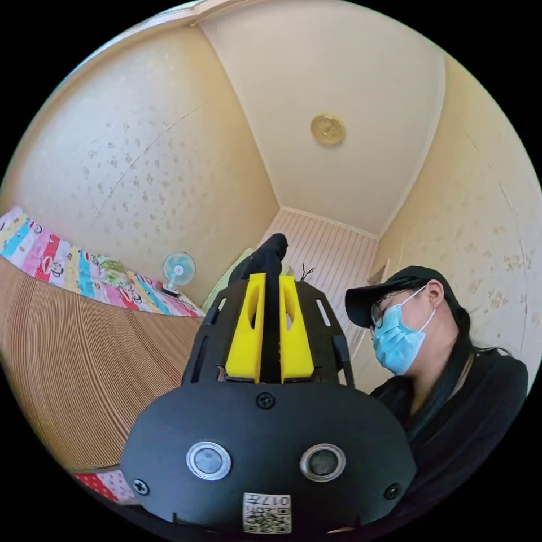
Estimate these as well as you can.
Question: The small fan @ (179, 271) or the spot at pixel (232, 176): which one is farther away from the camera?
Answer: My answer is the spot at pixel (232, 176).

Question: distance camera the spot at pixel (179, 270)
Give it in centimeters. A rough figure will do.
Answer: The spot at pixel (179, 270) sits about 201 cm away.

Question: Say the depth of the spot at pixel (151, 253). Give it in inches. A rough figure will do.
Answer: The spot at pixel (151, 253) sits about 72 in away.

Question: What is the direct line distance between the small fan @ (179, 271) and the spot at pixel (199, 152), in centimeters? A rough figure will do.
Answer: Around 182 cm, point to point.

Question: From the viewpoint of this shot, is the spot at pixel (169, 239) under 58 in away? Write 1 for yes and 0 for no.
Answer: 0

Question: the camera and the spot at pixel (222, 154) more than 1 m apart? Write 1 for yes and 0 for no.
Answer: 1

